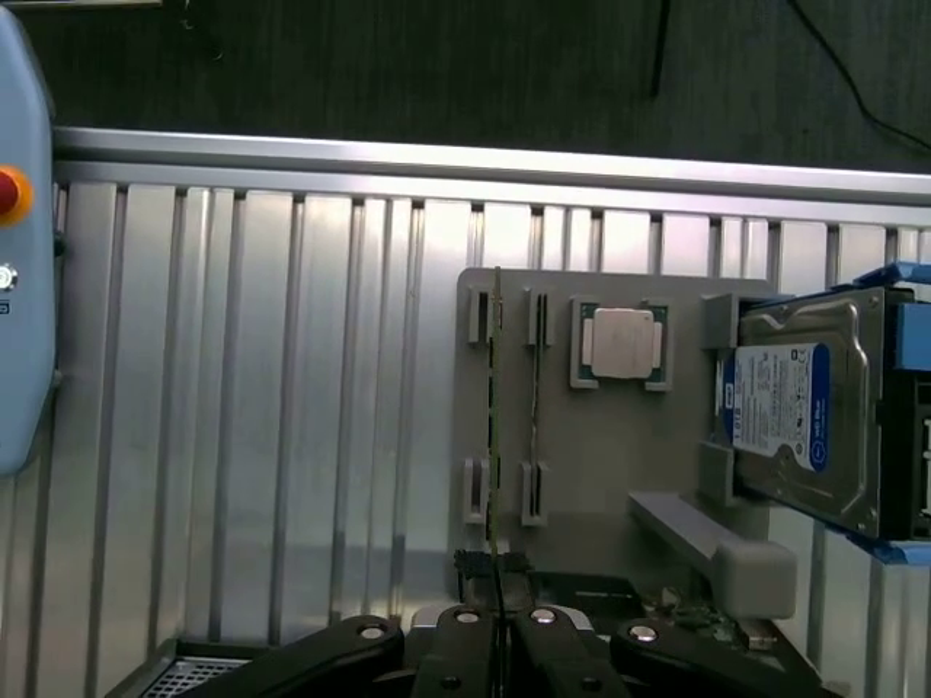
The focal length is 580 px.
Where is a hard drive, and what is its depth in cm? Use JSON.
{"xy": [825, 407], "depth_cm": 25.7}
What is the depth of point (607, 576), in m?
0.345
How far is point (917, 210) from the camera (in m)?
0.383
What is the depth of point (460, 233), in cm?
38.1
